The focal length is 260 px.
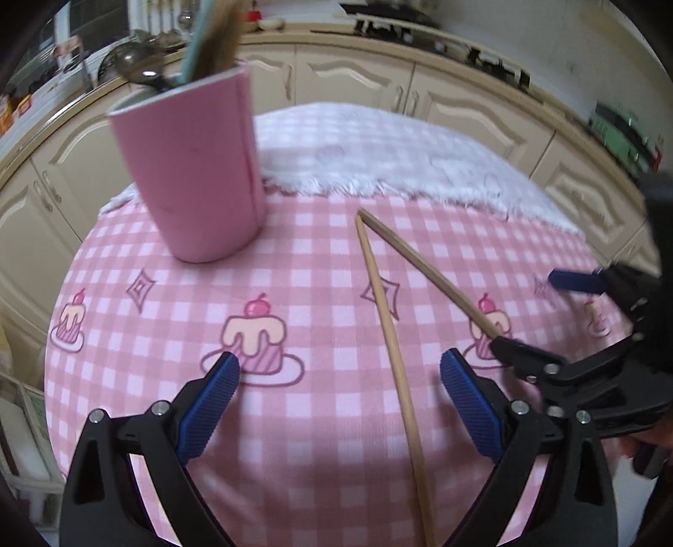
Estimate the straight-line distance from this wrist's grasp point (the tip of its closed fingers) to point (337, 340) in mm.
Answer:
6

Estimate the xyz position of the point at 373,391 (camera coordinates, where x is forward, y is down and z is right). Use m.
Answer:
(0.121, 0.055, 0.017)

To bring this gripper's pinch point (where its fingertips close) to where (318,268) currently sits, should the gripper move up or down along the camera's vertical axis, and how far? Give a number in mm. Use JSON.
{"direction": "up", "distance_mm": 43}

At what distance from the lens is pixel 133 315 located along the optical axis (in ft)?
0.411

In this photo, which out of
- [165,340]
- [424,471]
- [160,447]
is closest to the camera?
[160,447]

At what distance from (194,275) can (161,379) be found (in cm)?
6.8

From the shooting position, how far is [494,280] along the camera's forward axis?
0.166 meters

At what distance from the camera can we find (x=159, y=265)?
5.76 inches

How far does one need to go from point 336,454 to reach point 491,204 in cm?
23.7

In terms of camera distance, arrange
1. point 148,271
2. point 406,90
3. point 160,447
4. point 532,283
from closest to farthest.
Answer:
point 160,447 < point 148,271 < point 532,283 < point 406,90

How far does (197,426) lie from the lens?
68mm

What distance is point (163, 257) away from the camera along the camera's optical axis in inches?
5.91

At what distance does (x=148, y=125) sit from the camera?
7.1cm

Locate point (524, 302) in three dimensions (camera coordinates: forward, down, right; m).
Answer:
(0.157, 0.016, 0.139)

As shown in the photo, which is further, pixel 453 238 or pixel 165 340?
pixel 453 238

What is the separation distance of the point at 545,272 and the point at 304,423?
0.223m

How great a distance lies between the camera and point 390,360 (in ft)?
0.424

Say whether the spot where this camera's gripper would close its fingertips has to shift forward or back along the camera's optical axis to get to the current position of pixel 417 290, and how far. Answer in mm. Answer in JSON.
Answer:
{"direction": "forward", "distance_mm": 24}

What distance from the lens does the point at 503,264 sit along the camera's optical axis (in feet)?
0.574

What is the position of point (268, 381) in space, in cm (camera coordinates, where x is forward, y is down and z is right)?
(11.8, 4.9, -3.5)

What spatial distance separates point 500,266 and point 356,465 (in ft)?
0.556

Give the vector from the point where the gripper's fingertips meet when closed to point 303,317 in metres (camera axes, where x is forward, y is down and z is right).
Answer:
(0.009, -0.016, -0.019)

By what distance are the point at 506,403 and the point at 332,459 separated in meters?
0.080

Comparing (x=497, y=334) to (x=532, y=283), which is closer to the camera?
(x=497, y=334)

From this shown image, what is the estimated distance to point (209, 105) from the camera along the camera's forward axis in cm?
8.1

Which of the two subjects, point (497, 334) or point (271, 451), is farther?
point (497, 334)

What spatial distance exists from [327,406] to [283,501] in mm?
55
